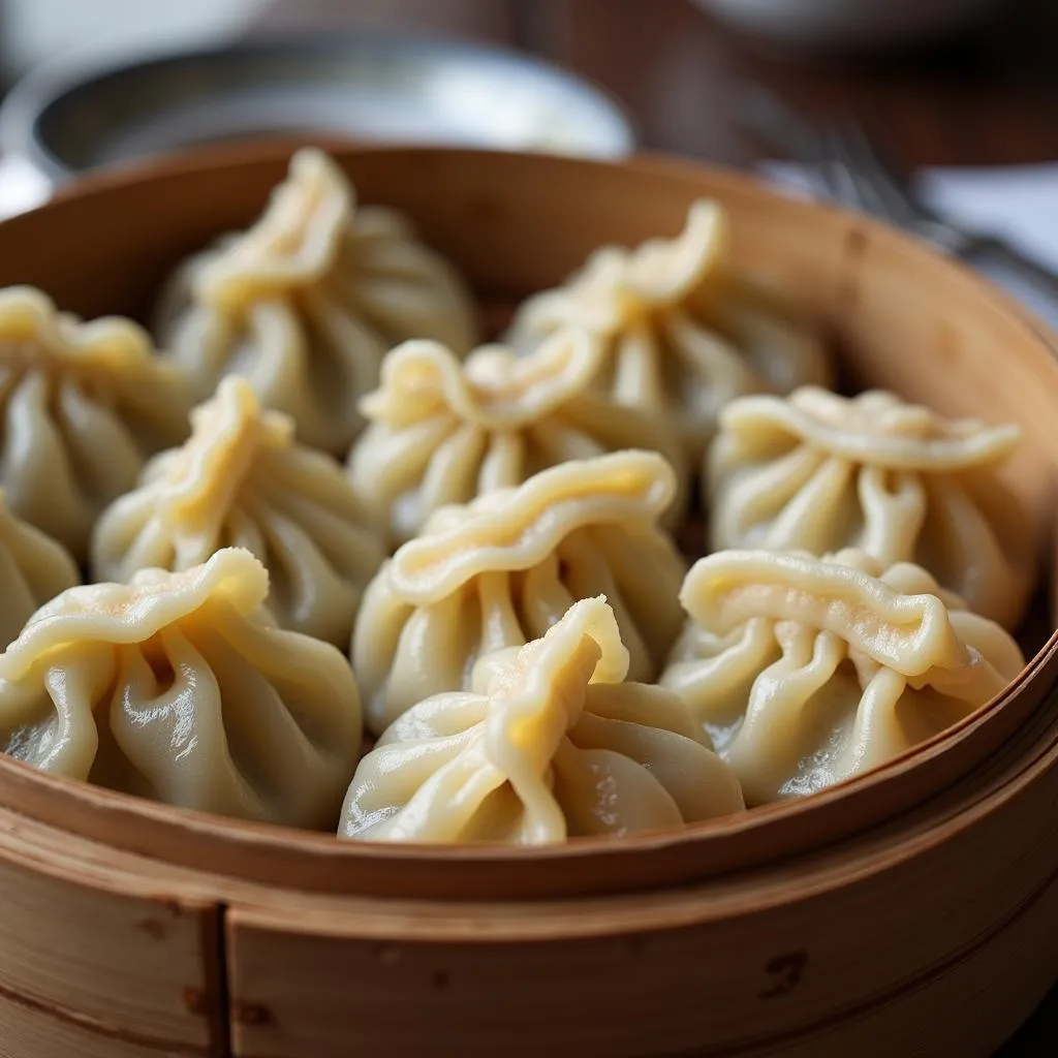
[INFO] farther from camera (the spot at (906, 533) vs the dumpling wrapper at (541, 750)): the spot at (906, 533)
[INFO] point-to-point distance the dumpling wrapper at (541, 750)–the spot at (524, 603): 5.8 cm
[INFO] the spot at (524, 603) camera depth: 36.6 cm
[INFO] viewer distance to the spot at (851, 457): 39.0 cm
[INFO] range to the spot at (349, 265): 44.8 cm
